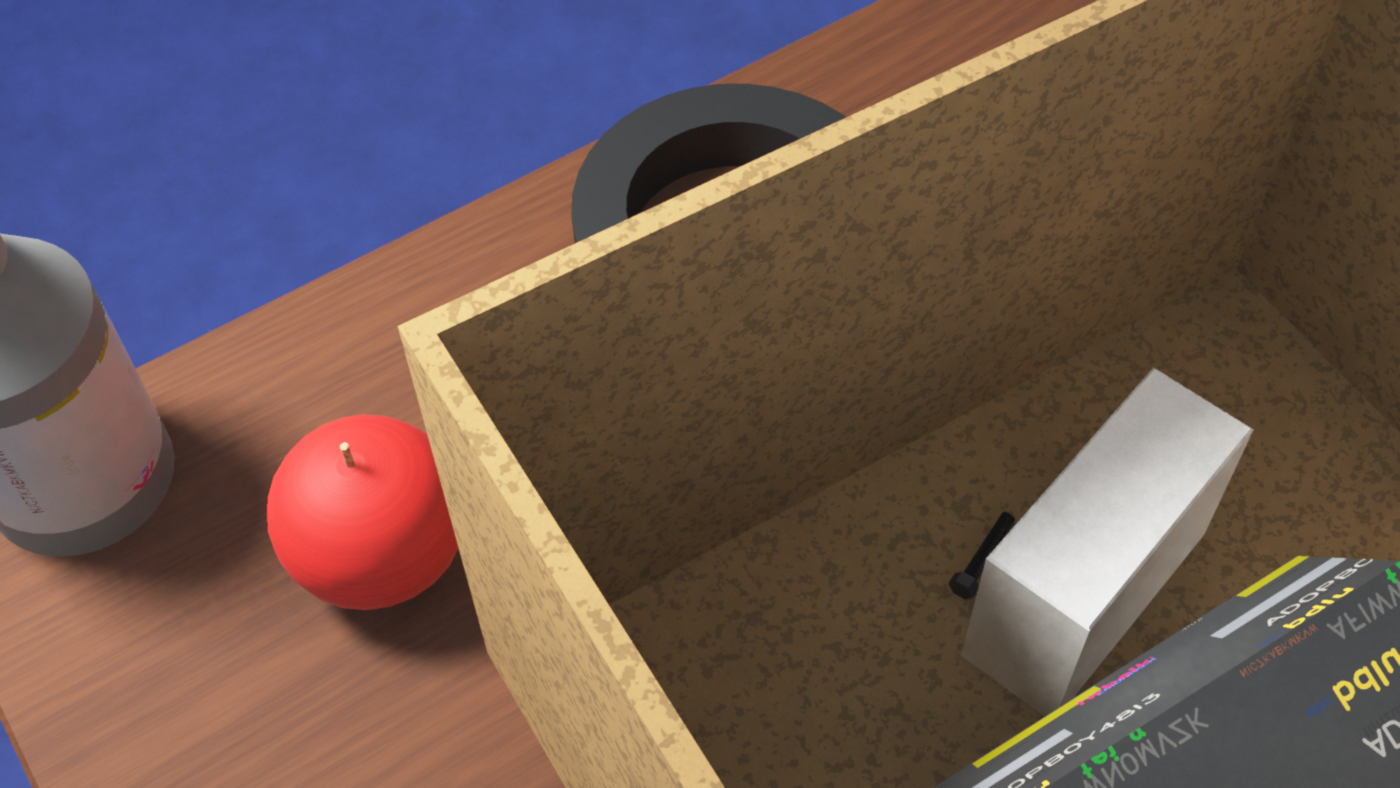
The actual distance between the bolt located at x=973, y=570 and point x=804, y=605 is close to fifty-four millimetres.
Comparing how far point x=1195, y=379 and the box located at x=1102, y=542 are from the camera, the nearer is the box located at x=1102, y=542.
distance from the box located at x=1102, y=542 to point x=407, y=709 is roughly two hundred twelve millimetres
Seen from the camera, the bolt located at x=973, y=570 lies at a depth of five hundred twenty-six millimetres.
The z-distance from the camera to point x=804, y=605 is five hundred twenty-seven millimetres.
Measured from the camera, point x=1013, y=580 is four hundred sixty-two millimetres away.
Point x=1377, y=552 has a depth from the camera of five hundred thirty-four millimetres.
